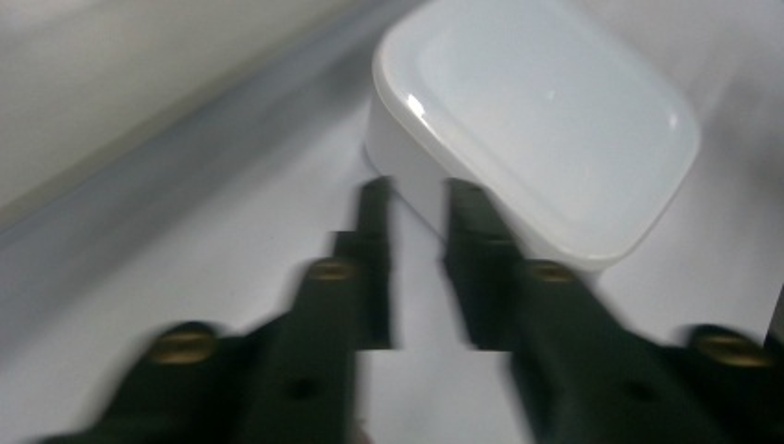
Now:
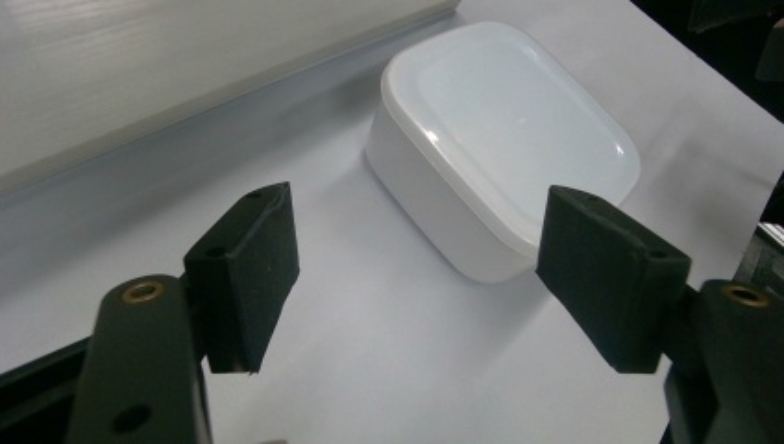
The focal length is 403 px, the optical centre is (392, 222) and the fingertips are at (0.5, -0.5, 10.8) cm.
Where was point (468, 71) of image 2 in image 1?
[478, 40]
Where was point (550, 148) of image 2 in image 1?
[589, 126]
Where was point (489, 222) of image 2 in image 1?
[518, 231]
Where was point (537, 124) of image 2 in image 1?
[570, 97]
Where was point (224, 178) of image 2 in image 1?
[219, 193]
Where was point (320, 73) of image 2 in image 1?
[303, 55]
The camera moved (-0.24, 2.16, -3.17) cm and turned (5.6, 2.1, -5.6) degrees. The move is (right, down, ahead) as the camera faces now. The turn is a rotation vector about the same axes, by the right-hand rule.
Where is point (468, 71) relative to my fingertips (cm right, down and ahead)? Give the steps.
Match in image 1: (478, 40)
Lens distortion: small
Without the rotation = (478, 40) rotated by (-5.6, -2.1, 5.6) degrees = (474, 95)
Disparity in y = 95 - 71 = 24 px
Pixels from centre = 95 - 222 = -127 px
Depth = (focal length · move down - pixels from centre · move ahead) / disparity = (403 · 2.16 - (-127) · (-3.17)) / 24 = (870.48 - 402.59) / 24 = 467.89 / 24 = 19.5 cm
Right of the camera = (x - centre x) · depth / focal length = (468 - 392) · 19.5 / 403 = 3.7 cm
Down from the camera = (y - centre y) · depth / focal length = (71 - 222) · 19.5 / 403 = -7.3 cm
Offset = (right, down, depth) - fingertips = (3.7, -7.3, 19.5) - (0.5, -0.5, 10.8) = (3.2, -6.8, 8.7) cm
Would closing now pinch that exact spot? no
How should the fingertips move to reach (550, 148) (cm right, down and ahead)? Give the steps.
Match in image 1: (589, 126)
Lens distortion: small
Without the rotation = (589, 126) rotated by (-5.6, -2.1, 5.6) degrees = (574, 186)
Disparity in y = 186 - 148 = 38 px
Pixels from centre = 186 - 222 = -36 px
Depth = (focal length · move down - pixels from centre · move ahead) / disparity = (403 · 2.16 - (-36) · (-3.17)) / 38 = (870.48 - 114.12) / 38 = 756.36 / 38 = 19.9 cm
Right of the camera = (x - centre x) · depth / focal length = (550 - 392) · 19.9 / 403 = 7.8 cm
Down from the camera = (y - centre y) · depth / focal length = (148 - 222) · 19.9 / 403 = -3.7 cm
Offset = (right, down, depth) - fingertips = (7.8, -3.7, 19.9) - (0.5, -0.5, 10.8) = (7.3, -3.2, 9.1) cm
Would closing now pinch that exact spot? no
